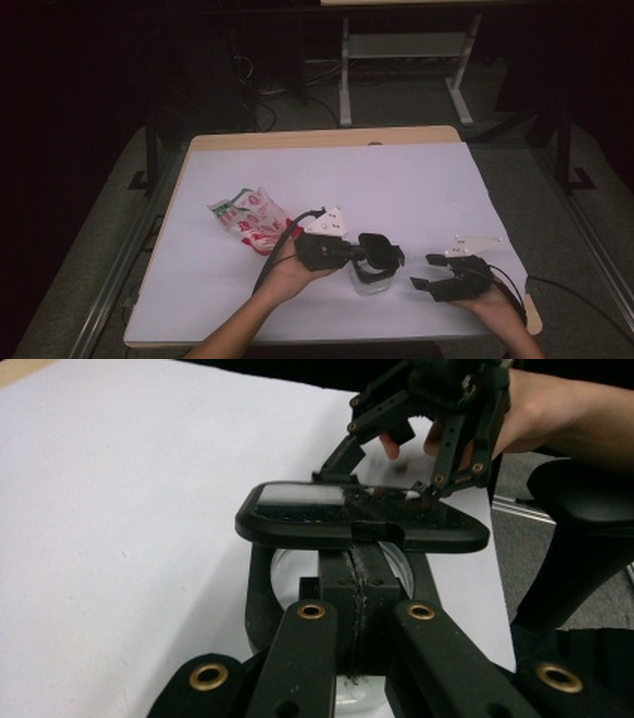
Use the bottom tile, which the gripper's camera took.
### Depth estimate for the point at (x=140, y=451), please. I need it in metres. Leave out the unit.
0.292

### Depth estimate for the point at (x=185, y=632), please. I need it in metres. Leave out the unit.
0.191

### Depth estimate for the point at (x=92, y=486), please. I need it in metres. Leave out the unit.
0.259

### Depth estimate for the point at (x=559, y=546), please. I need it in metres. Leave out the unit.
0.370

### Depth estimate for the point at (x=506, y=517), please. I need it in metres. Leave out the unit.
1.262

### Depth estimate for the point at (x=480, y=443), please. I need it in metres. Leave out the unit.
0.190

### What's the camera depth reading for the point at (x=133, y=657)? I need it in metres. Leave out the unit.
0.179

